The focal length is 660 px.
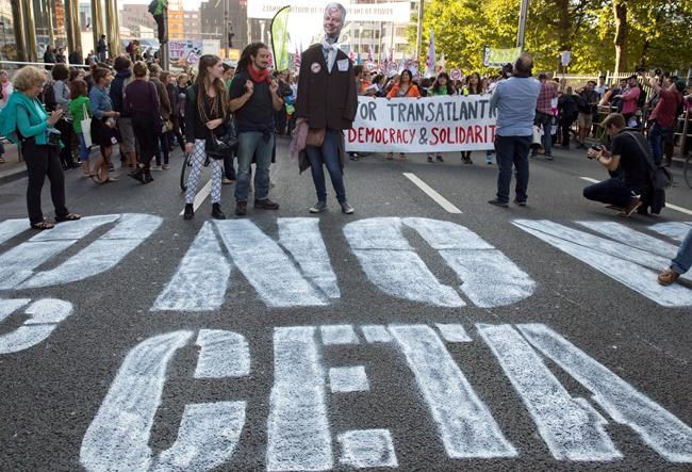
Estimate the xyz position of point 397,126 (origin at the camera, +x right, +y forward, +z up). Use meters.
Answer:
(1.09, 14.00, 2.32)

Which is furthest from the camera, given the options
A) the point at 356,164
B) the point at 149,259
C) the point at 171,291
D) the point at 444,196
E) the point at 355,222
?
the point at 356,164

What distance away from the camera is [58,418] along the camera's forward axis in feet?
10.4

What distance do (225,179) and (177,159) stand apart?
419cm

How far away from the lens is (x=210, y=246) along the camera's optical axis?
641cm

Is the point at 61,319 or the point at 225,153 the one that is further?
the point at 225,153

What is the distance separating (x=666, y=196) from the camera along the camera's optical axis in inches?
418

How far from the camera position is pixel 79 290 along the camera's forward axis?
5.11 meters

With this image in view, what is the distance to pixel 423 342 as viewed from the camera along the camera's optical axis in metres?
4.09

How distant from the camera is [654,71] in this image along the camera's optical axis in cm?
2031

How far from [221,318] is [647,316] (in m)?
3.01

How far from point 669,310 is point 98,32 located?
33.4 metres

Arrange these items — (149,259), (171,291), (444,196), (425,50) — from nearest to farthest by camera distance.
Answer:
(171,291), (149,259), (444,196), (425,50)

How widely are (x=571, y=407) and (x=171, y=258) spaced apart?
3.87m

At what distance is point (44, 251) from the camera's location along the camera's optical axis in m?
6.28

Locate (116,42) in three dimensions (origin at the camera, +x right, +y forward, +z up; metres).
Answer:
(-12.30, 35.47, 10.39)

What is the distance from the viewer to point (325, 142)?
798cm

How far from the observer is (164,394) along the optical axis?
3.37 m

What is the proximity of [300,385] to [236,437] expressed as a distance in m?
0.58

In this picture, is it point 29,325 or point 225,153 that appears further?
point 225,153

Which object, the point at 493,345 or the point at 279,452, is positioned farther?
the point at 493,345

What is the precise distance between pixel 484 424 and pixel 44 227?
5820 millimetres

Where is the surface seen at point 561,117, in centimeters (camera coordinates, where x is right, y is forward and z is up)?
(623, 1912, 342)
